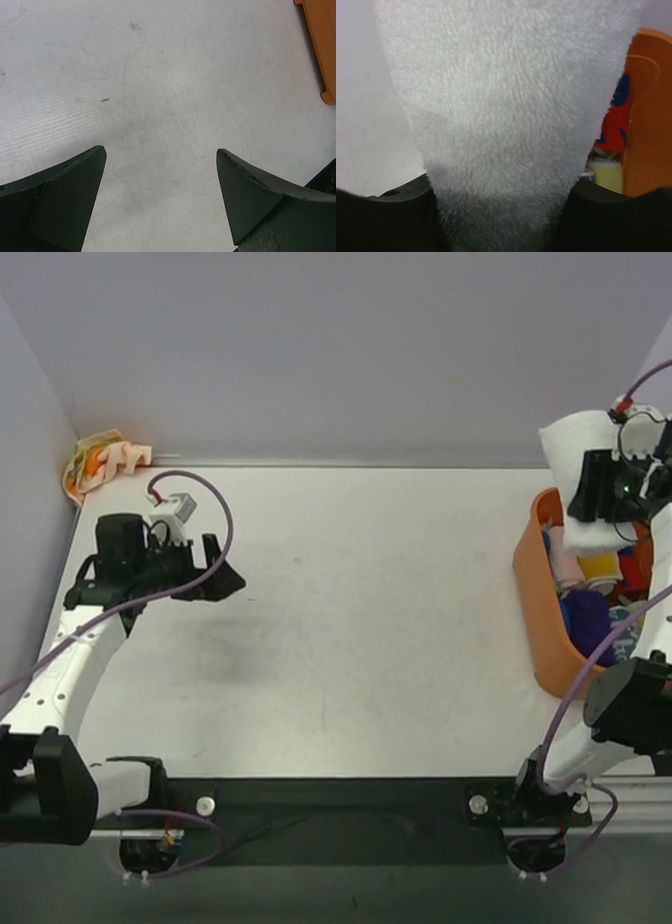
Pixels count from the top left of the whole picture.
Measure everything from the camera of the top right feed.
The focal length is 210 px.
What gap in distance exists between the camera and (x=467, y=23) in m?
0.055

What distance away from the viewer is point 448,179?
0.071 meters

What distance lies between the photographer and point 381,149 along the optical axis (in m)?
0.442

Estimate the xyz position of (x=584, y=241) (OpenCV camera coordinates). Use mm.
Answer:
(24, 35, 61)

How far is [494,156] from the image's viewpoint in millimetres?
65

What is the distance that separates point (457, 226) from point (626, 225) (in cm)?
5.6

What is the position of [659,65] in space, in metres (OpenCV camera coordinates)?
(0.221, -0.084, 0.287)

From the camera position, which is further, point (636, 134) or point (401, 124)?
point (401, 124)

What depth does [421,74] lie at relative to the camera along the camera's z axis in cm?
6.2

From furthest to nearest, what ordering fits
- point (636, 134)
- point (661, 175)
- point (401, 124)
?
point (401, 124) > point (636, 134) > point (661, 175)

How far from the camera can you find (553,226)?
7.9cm

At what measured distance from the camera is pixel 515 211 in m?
0.072

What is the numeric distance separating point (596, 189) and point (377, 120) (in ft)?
1.552

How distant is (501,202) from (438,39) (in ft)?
0.177

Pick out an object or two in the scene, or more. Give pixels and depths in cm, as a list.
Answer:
- fluffy cloth (504, 105): 6.1 cm

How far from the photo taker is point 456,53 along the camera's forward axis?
0.058 m
